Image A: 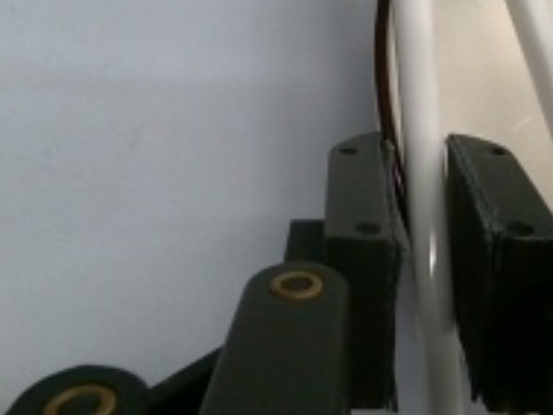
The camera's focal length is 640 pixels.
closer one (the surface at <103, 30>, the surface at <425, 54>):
surface at <425, 54>
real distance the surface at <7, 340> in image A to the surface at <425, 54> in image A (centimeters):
8.1
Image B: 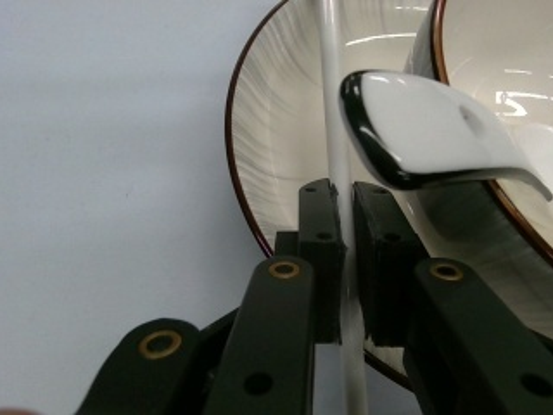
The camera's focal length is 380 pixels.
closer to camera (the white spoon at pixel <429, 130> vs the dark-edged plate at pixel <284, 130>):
white spoon
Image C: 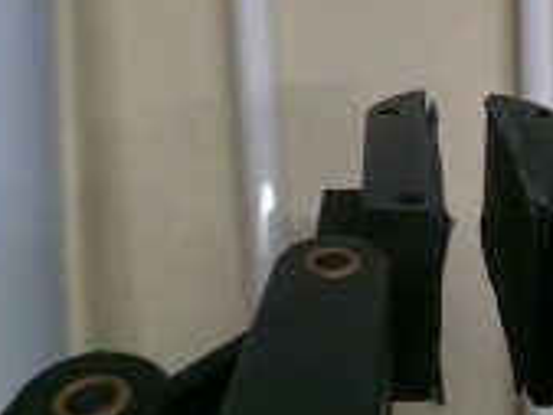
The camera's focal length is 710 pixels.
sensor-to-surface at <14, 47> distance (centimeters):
12.7
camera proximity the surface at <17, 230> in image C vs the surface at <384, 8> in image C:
surface at <17, 230> in image C
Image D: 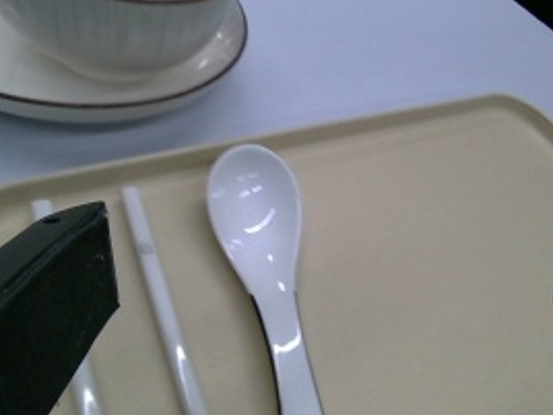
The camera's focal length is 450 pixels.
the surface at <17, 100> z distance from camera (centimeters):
17.4
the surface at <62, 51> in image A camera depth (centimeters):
12.5
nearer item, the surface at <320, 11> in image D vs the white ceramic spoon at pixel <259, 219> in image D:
white ceramic spoon at pixel <259, 219> in image D
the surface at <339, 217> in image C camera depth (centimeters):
8.5
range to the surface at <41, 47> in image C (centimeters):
12.8
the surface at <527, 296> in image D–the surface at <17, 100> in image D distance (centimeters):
25.2
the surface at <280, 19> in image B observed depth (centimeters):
13.9
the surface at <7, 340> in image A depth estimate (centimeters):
10.9
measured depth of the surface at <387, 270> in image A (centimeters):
7.6
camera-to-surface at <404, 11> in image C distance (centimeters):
14.0
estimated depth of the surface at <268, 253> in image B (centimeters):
8.7
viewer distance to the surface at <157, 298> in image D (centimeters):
16.7
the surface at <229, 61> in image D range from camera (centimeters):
23.0
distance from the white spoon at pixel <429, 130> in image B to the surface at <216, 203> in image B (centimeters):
10.1
